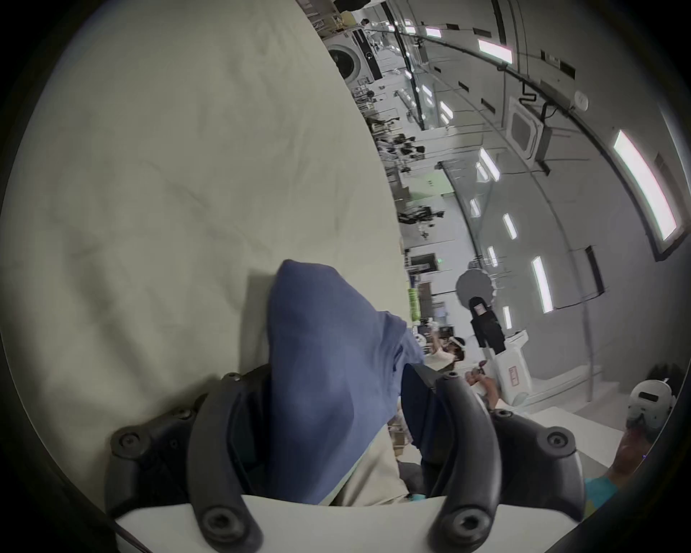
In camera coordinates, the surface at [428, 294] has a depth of 3.67 metres.
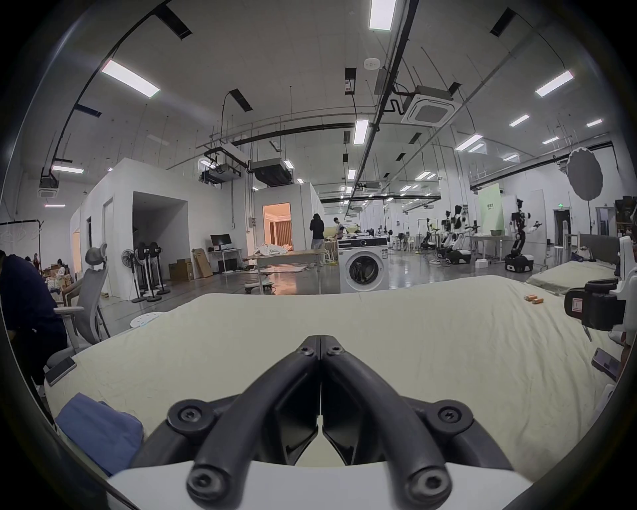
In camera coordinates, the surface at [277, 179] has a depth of 6.38 metres.
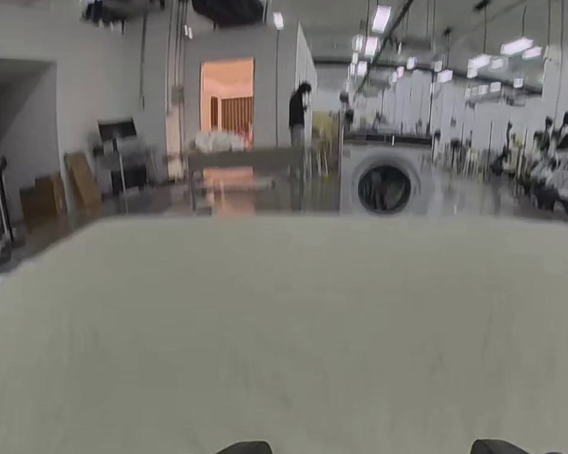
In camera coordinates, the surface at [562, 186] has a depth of 3.99 metres.
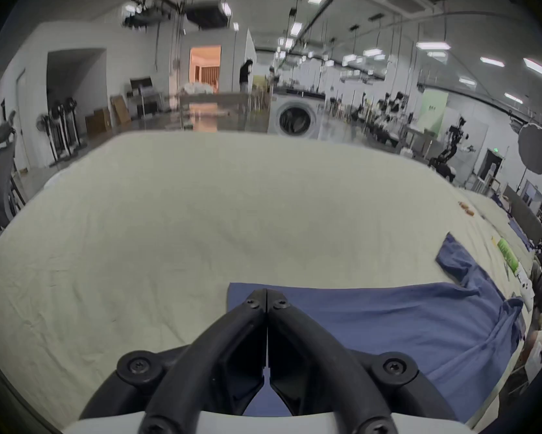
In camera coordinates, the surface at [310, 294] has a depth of 0.19 metres.
